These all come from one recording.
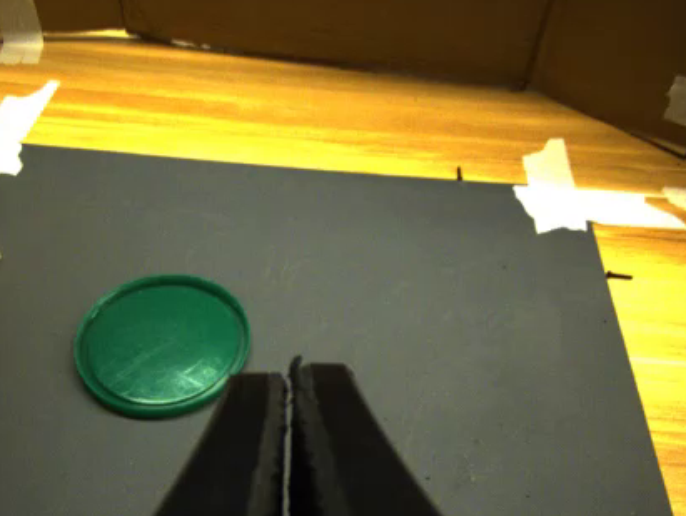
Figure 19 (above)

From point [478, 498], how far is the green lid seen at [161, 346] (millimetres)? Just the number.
144
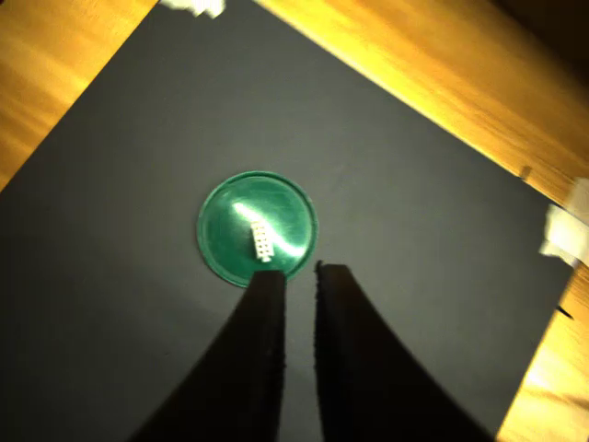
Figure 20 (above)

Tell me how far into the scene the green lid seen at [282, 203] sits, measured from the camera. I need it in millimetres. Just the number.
371
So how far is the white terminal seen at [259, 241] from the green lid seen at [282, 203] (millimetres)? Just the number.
30
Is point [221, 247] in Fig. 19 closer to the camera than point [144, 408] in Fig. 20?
no
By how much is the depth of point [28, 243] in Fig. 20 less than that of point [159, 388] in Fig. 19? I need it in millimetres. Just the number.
60
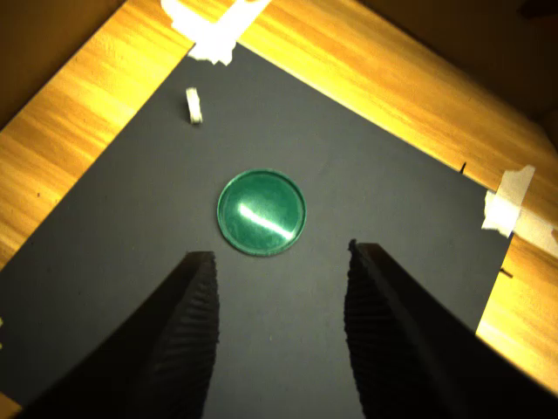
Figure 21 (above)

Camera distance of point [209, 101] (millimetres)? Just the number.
417
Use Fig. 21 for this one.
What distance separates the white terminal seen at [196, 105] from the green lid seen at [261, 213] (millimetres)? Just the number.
93
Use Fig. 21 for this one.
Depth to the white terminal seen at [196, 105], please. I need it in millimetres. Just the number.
393
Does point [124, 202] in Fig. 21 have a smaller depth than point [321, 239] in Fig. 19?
yes
